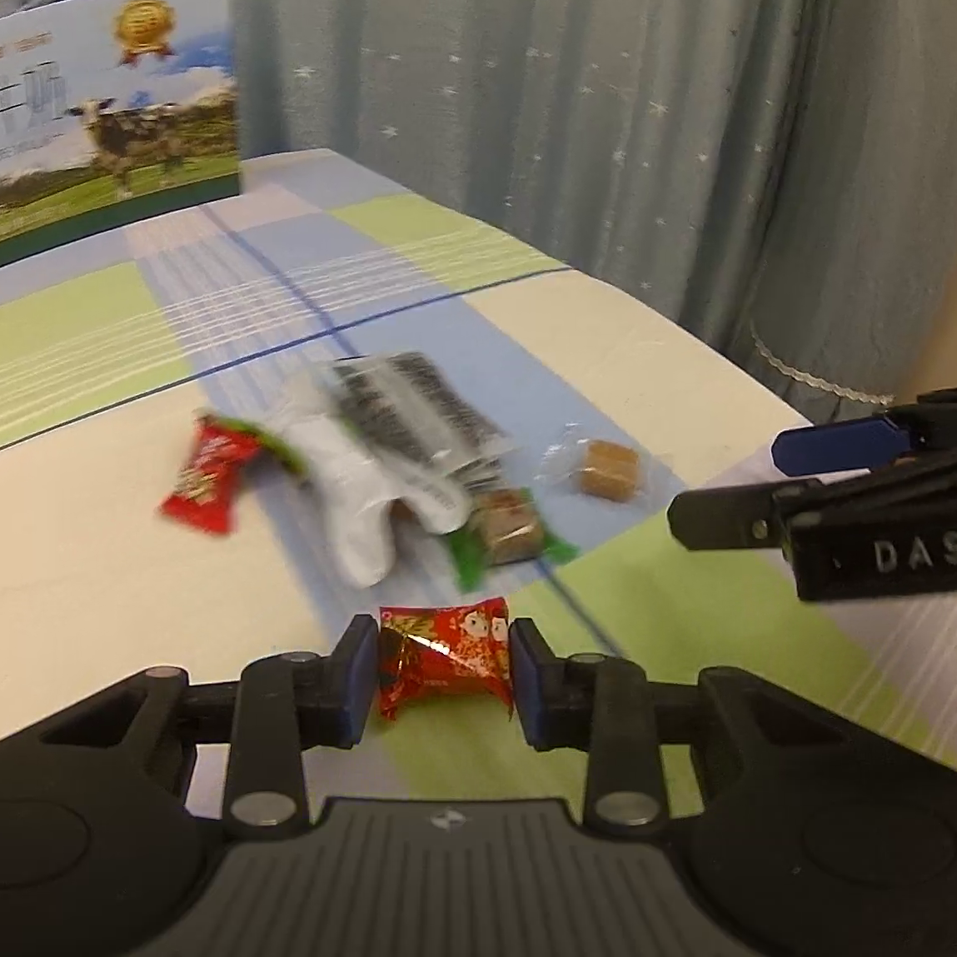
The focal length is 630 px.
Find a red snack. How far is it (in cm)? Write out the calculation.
Position in the image: (210, 476)
Edge pixels: (193, 525), (232, 429)
Apparent size = sqrt((232 - 193)^2 + (525 - 429)^2) = 104 px
Physical size ≈ 3.7 cm
Depth = focal length * physical size / apparent size = 630 * 3.7 / 104 = 22.4 cm
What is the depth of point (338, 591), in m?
0.192
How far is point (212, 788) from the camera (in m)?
0.137
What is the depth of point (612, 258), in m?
1.055
